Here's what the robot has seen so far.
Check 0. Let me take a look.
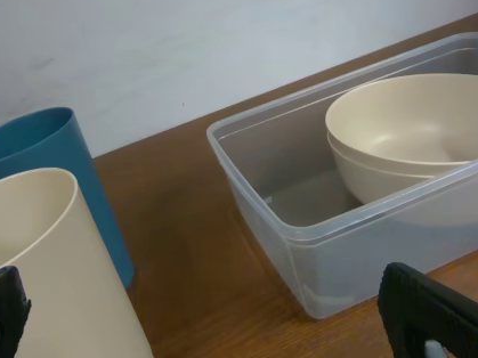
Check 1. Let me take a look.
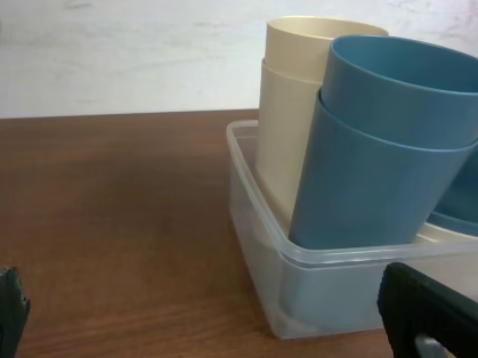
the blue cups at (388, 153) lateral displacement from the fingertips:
9.1 cm right
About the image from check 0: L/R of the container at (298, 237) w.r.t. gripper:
right
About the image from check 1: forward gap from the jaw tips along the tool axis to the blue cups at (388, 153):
9.5 cm
